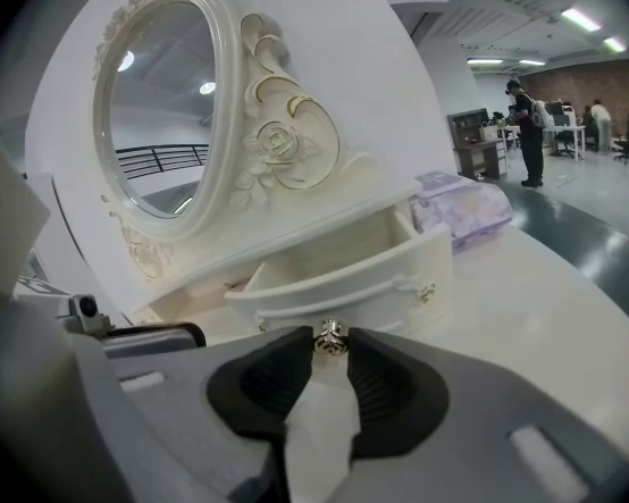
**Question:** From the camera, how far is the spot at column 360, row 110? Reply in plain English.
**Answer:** Its depth is about 20.5 cm.

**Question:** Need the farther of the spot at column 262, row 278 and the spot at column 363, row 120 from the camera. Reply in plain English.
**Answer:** The spot at column 363, row 120 is farther.

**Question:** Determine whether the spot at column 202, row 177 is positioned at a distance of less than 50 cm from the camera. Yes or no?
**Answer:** yes

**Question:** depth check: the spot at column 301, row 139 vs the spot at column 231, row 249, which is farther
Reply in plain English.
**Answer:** The spot at column 231, row 249 is further.

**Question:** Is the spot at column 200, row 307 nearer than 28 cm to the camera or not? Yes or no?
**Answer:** no

